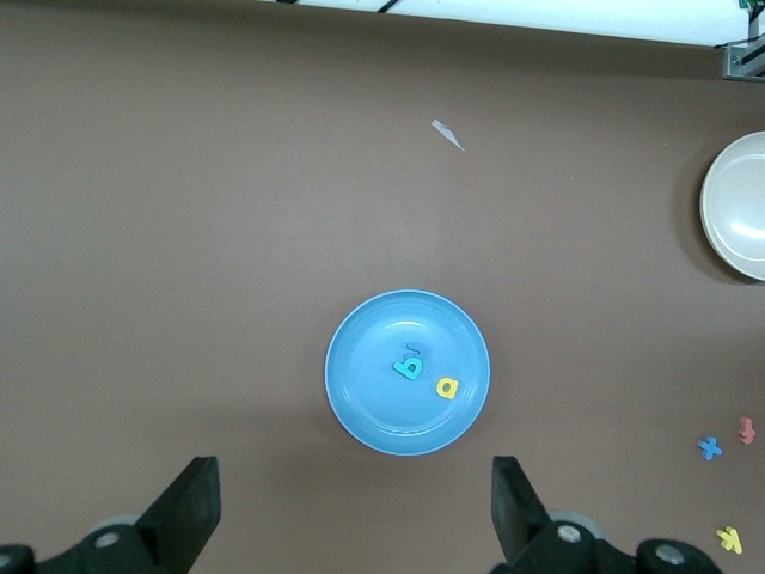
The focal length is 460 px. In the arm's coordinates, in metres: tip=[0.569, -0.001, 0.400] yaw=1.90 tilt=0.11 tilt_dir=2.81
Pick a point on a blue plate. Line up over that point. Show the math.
Blue plate: pixel (408, 355)
Spot straight below the gripper: (355, 344)
Offset right in the image: about 0.064 m
Offset up in the image: about -0.016 m
Image right, in the arm's axes = (cos(yaw), sin(yaw)) = (cos(1.90), sin(1.90)) = (-0.323, 0.946)
Image up, in the arm's axes = (-sin(yaw), cos(yaw)) = (-0.946, -0.323)
Move = offset right * image right + offset up * image up = 0.064 * (-0.323, 0.946) + (-0.016) * (-0.946, -0.323) = (-0.006, 0.066) m
New position = tip + move = (0.569, -0.001) + (-0.006, 0.066) = (0.563, 0.065) m
Length of the move = sqrt((-0.006)^2 + 0.066^2) = 0.066 m
Lined up before the move (within 0.02 m)? 0.066 >= 0.02, so no
